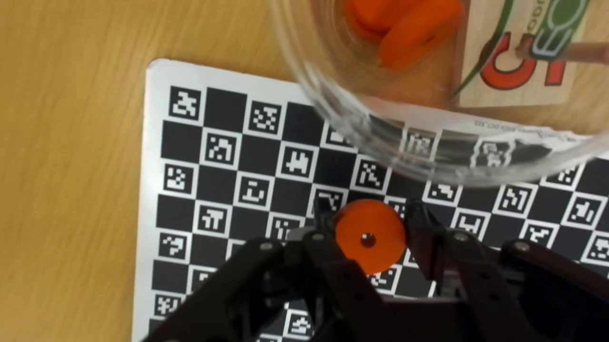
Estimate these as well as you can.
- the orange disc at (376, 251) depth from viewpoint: 16.4 cm
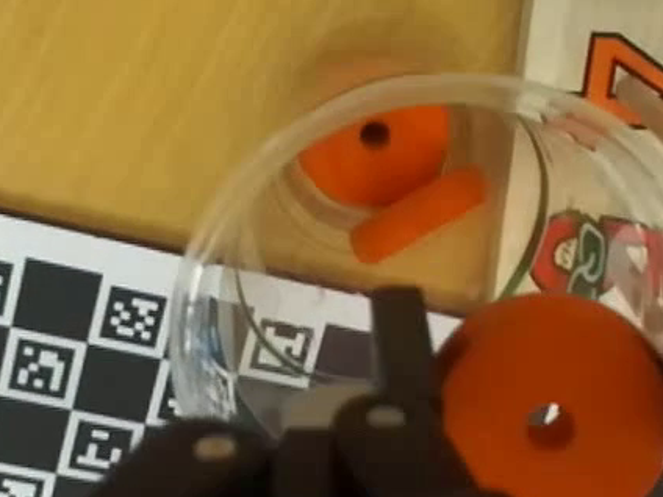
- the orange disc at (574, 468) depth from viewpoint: 16.8 cm
